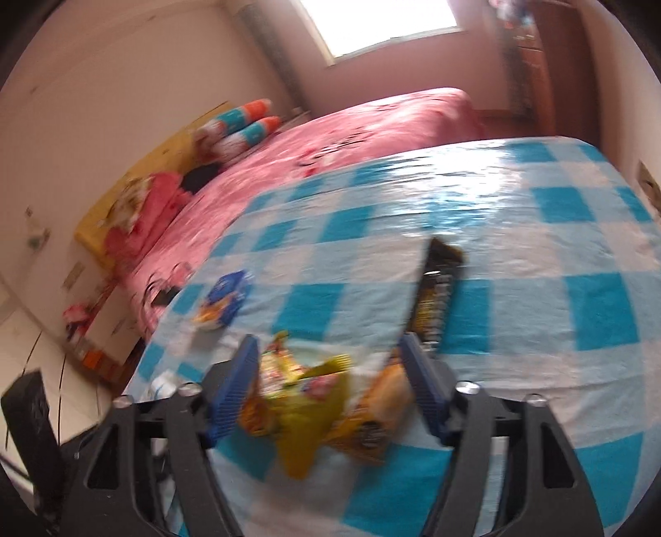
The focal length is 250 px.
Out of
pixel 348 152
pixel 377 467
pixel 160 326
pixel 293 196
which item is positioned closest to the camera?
pixel 377 467

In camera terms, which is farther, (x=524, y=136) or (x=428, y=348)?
(x=524, y=136)

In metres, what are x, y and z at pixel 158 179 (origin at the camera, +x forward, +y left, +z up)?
(1.346, 1.180, 0.643)

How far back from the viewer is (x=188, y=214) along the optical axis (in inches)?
52.55

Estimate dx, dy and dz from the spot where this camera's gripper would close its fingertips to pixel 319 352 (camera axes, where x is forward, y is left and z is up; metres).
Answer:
(0.046, 0.010, -0.019)

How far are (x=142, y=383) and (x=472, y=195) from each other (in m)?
0.449

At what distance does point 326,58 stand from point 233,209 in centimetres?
228.7

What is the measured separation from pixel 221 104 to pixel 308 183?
8.253ft

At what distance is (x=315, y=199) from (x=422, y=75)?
91.30 inches

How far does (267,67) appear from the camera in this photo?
2.222 metres

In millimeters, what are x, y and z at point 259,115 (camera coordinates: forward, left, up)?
(1824, 629, 1363)

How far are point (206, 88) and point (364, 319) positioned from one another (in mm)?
2860

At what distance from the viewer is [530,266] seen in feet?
0.453

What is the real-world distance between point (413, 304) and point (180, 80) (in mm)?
2856

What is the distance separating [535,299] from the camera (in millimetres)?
123

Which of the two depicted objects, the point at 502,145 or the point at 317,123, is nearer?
the point at 502,145

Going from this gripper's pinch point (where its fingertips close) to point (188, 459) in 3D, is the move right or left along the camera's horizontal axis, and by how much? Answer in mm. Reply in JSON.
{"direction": "left", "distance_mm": 37}

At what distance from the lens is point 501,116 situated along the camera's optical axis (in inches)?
60.53

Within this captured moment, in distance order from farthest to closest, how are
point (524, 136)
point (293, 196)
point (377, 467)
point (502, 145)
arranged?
point (524, 136) → point (293, 196) → point (502, 145) → point (377, 467)

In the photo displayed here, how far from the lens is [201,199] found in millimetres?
1395

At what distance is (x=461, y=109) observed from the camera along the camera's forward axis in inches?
35.66

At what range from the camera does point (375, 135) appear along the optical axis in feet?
2.382

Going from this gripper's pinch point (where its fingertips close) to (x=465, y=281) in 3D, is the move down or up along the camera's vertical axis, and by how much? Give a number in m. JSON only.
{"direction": "up", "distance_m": 0.031}

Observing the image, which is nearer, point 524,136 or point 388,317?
point 388,317

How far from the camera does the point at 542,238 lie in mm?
145

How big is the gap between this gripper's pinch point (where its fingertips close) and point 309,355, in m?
0.055

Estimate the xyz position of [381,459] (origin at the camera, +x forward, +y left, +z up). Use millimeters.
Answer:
(105, -25, -97)
